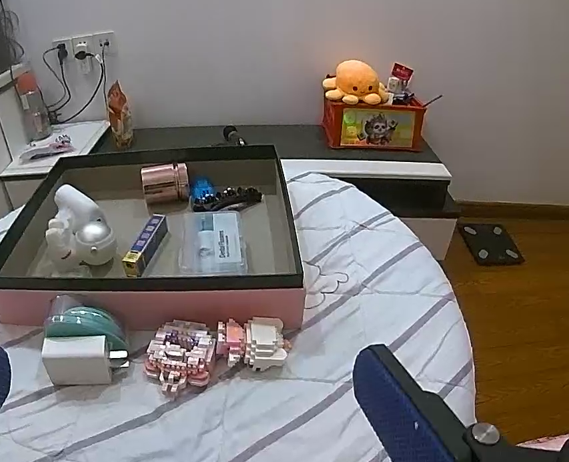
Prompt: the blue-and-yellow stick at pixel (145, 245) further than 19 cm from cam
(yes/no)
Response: yes

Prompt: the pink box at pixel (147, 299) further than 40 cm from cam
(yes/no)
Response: no

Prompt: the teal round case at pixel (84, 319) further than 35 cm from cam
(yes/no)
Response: no

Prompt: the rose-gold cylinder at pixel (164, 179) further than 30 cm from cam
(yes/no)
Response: yes

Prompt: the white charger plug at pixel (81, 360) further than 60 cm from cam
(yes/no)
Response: no

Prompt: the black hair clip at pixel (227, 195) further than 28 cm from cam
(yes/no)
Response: yes

